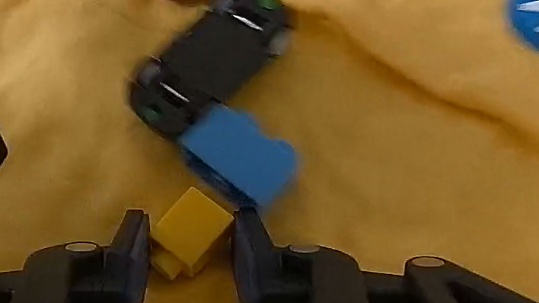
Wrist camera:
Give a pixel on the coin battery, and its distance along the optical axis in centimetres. There isn't a coin battery in this view.
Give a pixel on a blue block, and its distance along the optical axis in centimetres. (x=242, y=158), 16.2 cm
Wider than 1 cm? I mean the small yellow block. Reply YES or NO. YES
